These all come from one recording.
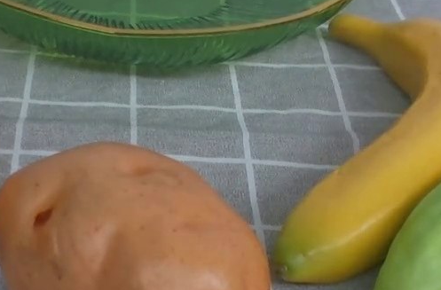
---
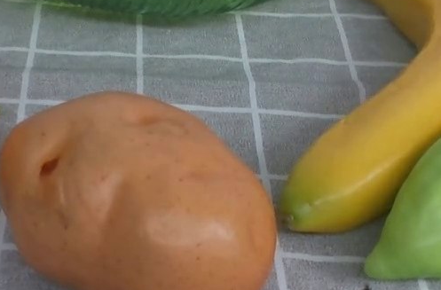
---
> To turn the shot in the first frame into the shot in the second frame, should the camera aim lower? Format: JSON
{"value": "yes"}
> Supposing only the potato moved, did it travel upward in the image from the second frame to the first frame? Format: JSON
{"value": "no"}
